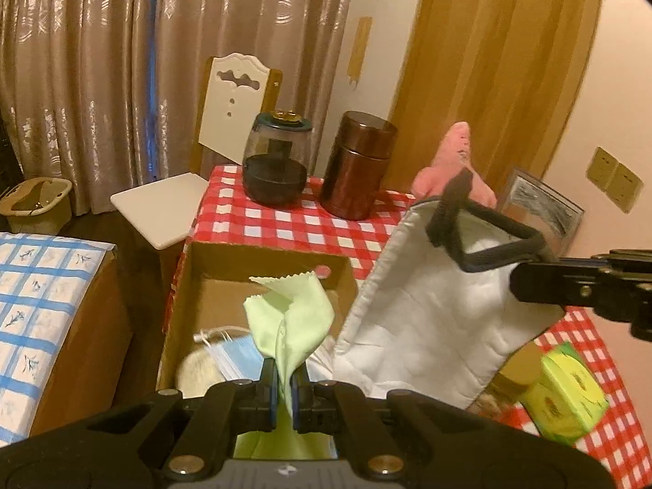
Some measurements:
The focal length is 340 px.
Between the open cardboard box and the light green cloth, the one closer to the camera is the light green cloth.
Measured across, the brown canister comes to four inches.
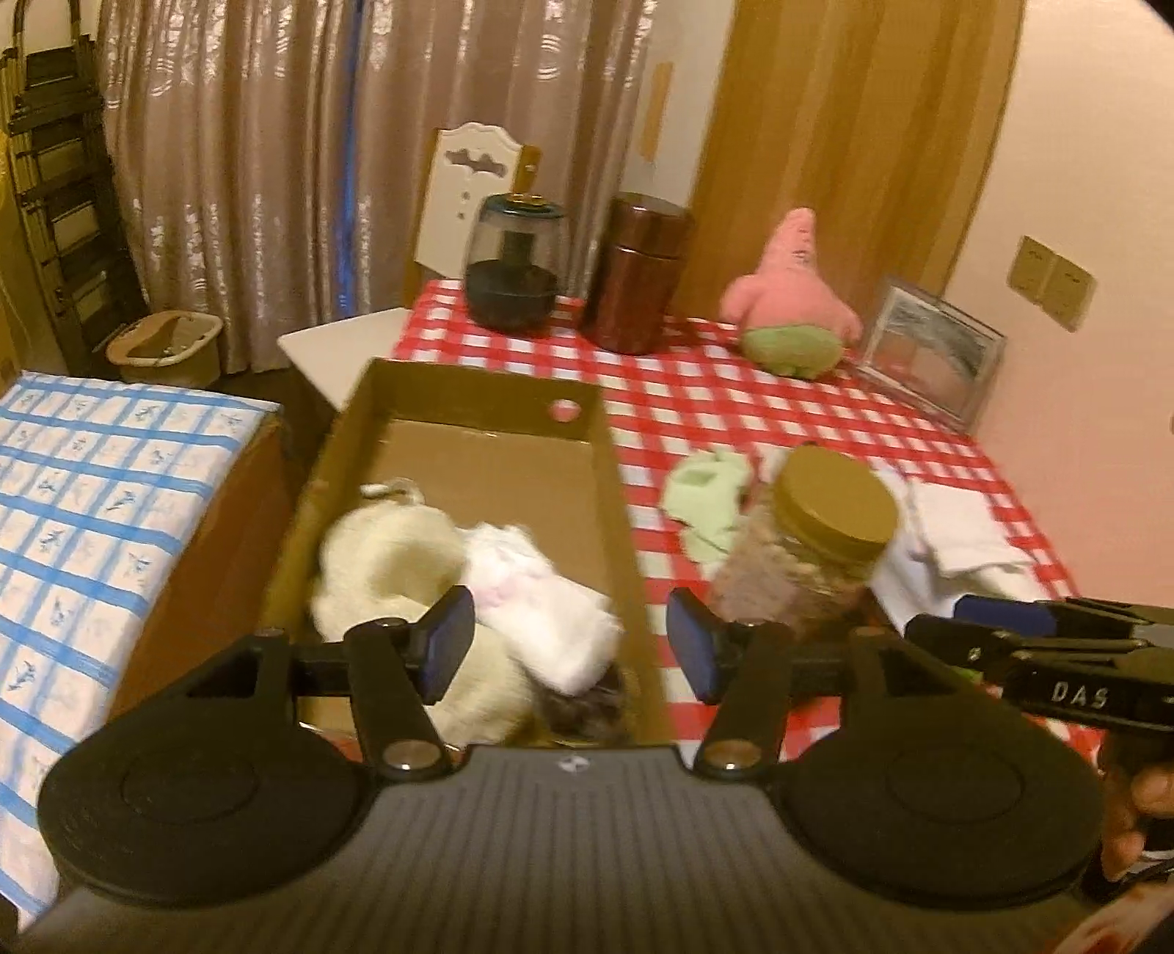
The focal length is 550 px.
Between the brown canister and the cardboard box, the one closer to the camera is the cardboard box.
